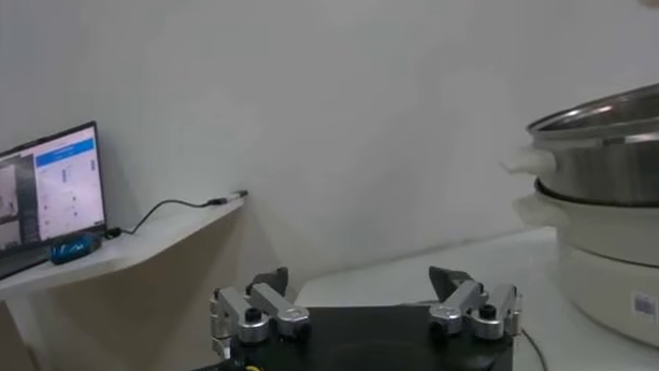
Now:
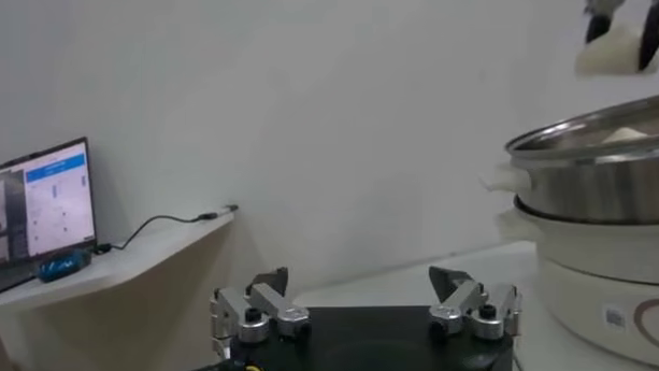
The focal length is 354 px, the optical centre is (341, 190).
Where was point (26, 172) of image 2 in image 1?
[35, 157]
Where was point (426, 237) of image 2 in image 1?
[438, 223]
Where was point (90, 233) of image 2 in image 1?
[100, 218]
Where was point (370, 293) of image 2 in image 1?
[381, 279]
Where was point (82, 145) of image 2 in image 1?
[91, 130]
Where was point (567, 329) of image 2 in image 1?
[588, 317]
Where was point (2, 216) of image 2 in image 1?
[14, 201]
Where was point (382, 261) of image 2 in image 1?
[393, 248]
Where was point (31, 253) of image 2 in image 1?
[43, 237]
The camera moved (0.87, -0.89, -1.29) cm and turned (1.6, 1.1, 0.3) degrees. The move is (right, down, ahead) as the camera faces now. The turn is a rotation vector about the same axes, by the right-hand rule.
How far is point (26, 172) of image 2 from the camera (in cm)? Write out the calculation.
Match in image 1: (35, 157)
Lens distortion: small
Corrected for the turn = (35, 157) rotated by (-1.6, -1.1, -0.3) degrees = (23, 168)
Shift in y = 168 - 172 = -4 px, too small to triangulate
Depth ≈ 78.8 cm
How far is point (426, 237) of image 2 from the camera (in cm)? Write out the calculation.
Match in image 1: (438, 223)
Lens distortion: small
Corrected for the turn = (438, 223) rotated by (-1.6, -1.1, -0.3) degrees = (431, 232)
Shift in x = 431 - 426 = 5 px, too small to triangulate
Depth ≈ 71.5 cm
